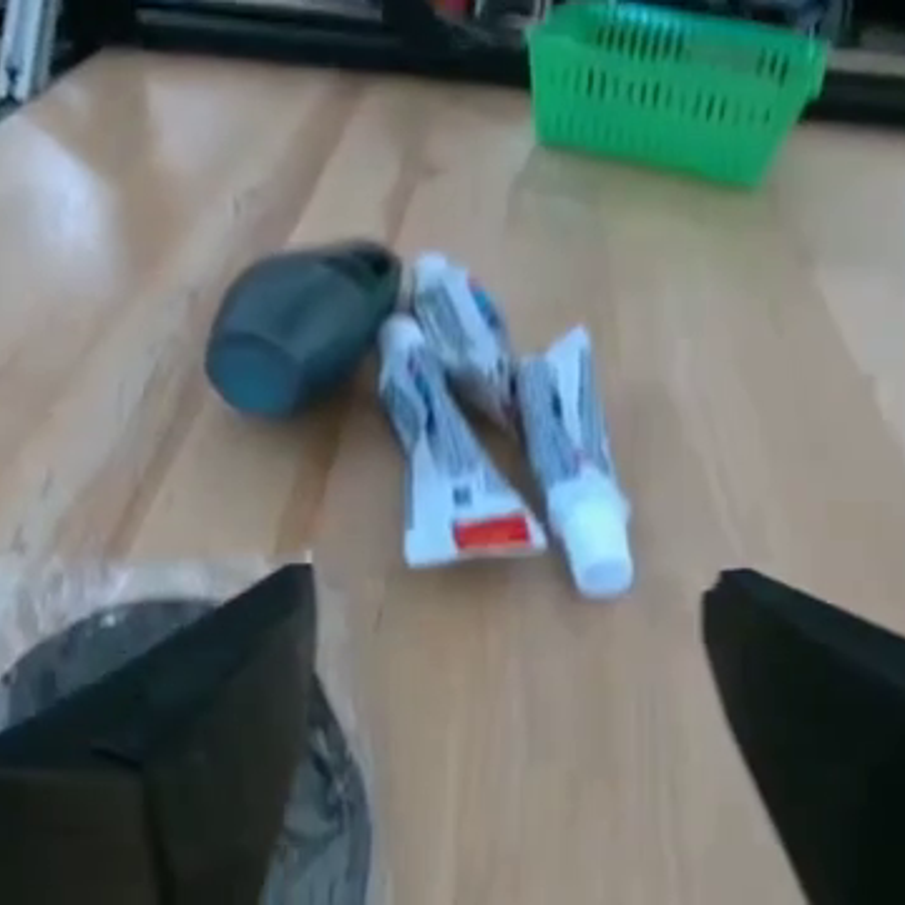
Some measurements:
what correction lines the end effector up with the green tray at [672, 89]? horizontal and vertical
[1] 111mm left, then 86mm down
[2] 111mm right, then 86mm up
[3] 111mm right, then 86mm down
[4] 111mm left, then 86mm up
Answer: 2
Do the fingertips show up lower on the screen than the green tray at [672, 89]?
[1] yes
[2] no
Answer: 1
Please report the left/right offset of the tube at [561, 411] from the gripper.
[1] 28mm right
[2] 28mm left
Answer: 1
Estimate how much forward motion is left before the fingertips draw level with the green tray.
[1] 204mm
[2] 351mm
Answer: 2
